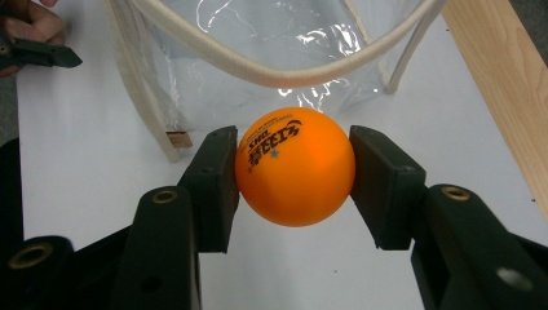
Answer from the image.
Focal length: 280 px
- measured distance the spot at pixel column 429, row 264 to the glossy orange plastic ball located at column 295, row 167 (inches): 1.7
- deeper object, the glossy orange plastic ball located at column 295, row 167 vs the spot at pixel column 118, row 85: spot at pixel column 118, row 85
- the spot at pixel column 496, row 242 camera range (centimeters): 5.6
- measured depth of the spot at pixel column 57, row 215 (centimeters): 28.6
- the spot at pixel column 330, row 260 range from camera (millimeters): 264
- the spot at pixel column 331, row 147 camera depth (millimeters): 90
